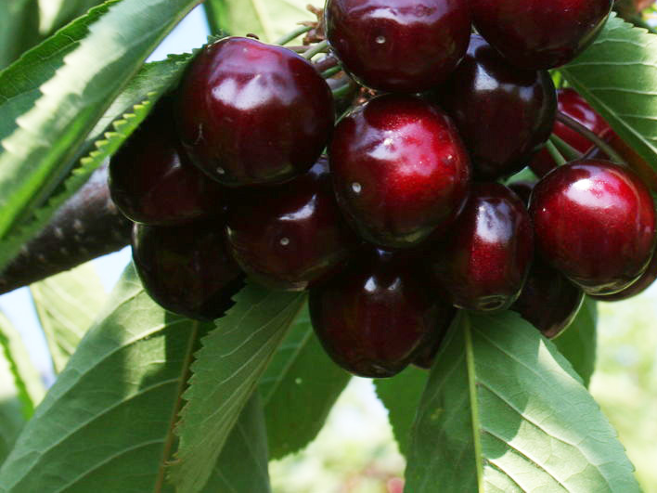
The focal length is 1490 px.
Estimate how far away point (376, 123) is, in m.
0.24
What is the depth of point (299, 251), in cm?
24.7
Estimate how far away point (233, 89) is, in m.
0.24
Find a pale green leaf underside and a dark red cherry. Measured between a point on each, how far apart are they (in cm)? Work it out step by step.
Pale green leaf underside: pixel (509, 418), depth ≈ 25.6 cm
Dark red cherry: pixel (252, 112), depth ≈ 24.1 cm
Difference across the image ≈ 6.8 cm
Depth difference = 25.6 - 24.1 = 1.5 cm
Total distance = √(difference across the image² + depth difference²) = √(6.8² + 1.5²) = 7.0 cm
